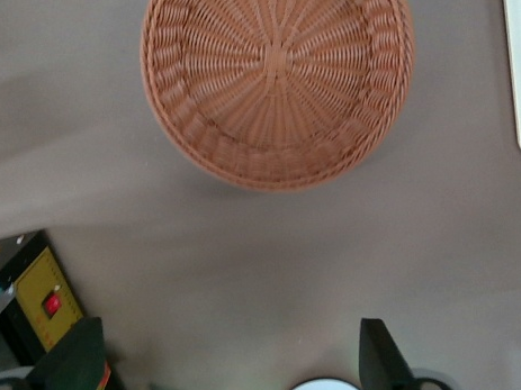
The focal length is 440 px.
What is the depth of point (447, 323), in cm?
66.4
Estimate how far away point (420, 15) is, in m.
0.502
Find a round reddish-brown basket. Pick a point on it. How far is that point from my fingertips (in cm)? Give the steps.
Where the fingertips would meet: at (235, 325), depth ≈ 16.3 cm
Round reddish-brown basket: at (278, 39), depth ≈ 49.9 cm
Forward = object depth - fingertip depth = 49.9 - 16.3 = 33.6 cm
Right of the fingertips ≈ 2.5 cm
Down from the fingertips ≈ -22.0 cm
Straight-line distance = sqrt(forward^2 + right^2 + down^2) = sqrt(33.6^2 + 2.5^2 + (-22.0)^2) = 40.2 cm
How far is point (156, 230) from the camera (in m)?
0.602
